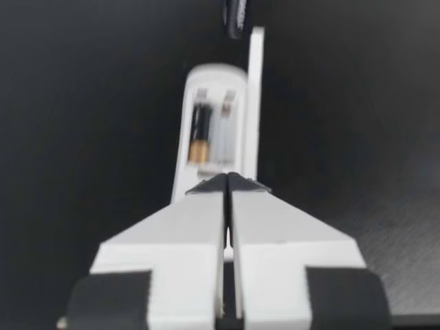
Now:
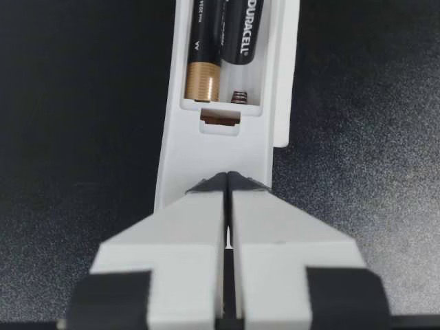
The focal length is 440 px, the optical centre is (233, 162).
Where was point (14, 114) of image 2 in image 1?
[73, 179]
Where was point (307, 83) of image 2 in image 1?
[266, 158]
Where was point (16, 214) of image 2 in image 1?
[69, 245]
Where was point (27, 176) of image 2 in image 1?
[78, 219]
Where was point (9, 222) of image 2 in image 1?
[63, 251]
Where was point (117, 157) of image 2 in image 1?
[140, 206]
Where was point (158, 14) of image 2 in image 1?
[170, 117]
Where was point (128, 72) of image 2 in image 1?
[150, 152]
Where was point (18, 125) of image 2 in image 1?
[76, 186]
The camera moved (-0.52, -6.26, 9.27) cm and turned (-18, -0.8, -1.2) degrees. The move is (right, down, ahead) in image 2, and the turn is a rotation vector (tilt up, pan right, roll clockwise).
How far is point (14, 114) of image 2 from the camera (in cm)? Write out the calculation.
In image 1: (73, 179)
Lens distortion: small
Corrected for the turn = (73, 179) rotated by (18, 0.8, 1.2) degrees = (75, 34)
Shift in y = 34 − 114 = -80 px
Pixels from centre = 34 − 162 = -128 px
Depth = (focal length × move down − pixels from centre × move ahead) / shift = (440 × (-6.26) − (-128) × 9.27) / (-80) = (-2754.4 − (-1186.56)) / (-80) = -1567.84 / (-80) = 19.6 cm
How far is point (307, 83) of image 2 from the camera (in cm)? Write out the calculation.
In image 1: (266, 158)
Lens distortion: small
Corrected for the turn = (266, 158) rotated by (18, 0.8, 1.2) degrees = (276, 15)
Shift in y = 15 − 83 = -68 px
Pixels from centre = 15 − 162 = -147 px
Depth = (focal length × move down − pixels from centre × move ahead) / shift = (440 × (-6.26) − (-147) × 9.27) / (-68) = (-2754.4 − (-1362.69)) / (-68) = -1391.71 / (-68) = 20.5 cm
